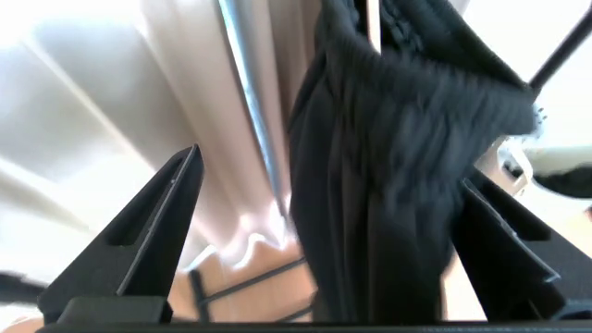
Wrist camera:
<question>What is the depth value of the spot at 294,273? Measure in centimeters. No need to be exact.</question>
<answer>115 cm from the camera.</answer>
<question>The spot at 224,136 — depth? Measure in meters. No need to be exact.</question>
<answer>0.63 m or so.</answer>
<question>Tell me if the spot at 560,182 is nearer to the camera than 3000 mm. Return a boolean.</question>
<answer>true</answer>
